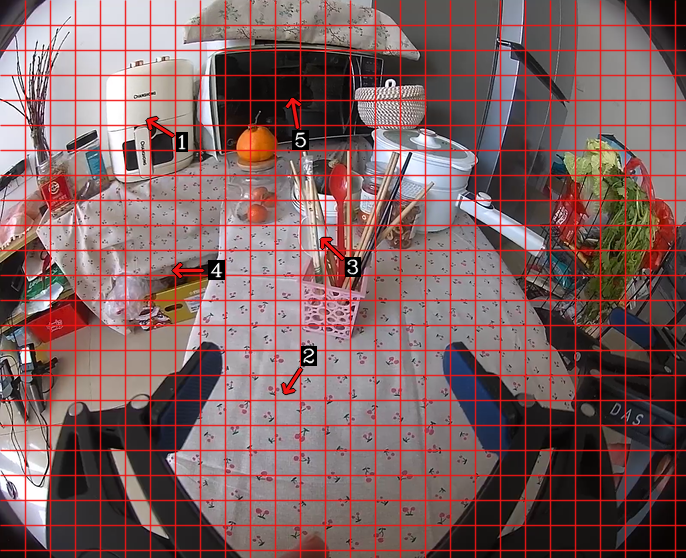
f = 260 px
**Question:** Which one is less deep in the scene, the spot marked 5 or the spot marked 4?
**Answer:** The spot marked 5 is in front.

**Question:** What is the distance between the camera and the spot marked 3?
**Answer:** The camera is 0.311 m from the spot marked 3.

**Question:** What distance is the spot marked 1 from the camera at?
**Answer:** That's 0.408 m.

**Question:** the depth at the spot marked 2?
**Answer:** The spot marked 2 sits about 0.289 m away.

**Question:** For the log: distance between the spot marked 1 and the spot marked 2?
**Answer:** 0.603 m

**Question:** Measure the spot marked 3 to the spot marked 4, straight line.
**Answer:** Around 0.510 m.

